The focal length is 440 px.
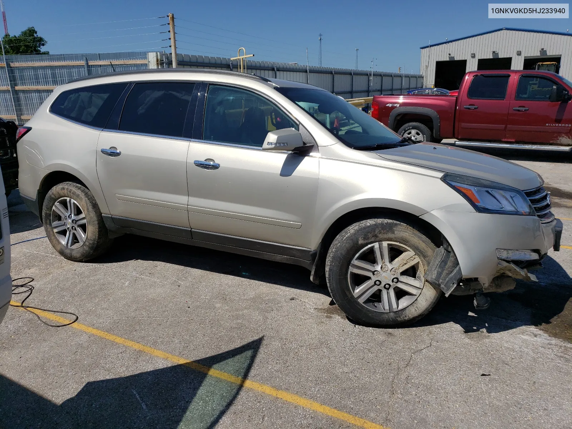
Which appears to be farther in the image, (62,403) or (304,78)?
(304,78)

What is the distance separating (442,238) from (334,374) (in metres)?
1.22

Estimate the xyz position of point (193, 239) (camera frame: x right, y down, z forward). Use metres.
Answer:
(-0.86, 0.24, 4.14)

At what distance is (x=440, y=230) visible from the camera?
3.12m

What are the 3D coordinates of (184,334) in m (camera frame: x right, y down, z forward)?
(-0.78, 0.92, 3.40)

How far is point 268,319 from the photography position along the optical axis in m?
3.61

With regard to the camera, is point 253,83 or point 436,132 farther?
point 436,132

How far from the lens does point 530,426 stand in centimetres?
242

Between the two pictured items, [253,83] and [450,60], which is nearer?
[253,83]

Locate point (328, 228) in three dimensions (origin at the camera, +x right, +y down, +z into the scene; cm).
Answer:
(33, 11, 349)

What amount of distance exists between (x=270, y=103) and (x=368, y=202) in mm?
1214

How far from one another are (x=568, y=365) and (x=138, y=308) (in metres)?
3.27

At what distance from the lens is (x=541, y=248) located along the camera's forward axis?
318 centimetres

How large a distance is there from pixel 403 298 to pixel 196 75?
106 inches

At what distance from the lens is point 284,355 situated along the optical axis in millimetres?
3115

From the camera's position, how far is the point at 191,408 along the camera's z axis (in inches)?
102

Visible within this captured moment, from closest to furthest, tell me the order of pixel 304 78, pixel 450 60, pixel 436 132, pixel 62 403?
pixel 62 403, pixel 436 132, pixel 304 78, pixel 450 60

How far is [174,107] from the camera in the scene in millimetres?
4137

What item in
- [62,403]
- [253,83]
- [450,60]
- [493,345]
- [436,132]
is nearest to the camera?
[62,403]

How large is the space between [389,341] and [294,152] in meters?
1.62

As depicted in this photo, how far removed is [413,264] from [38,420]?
2.60 m

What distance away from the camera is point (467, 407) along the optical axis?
2.59 m

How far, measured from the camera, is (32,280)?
4.41 meters
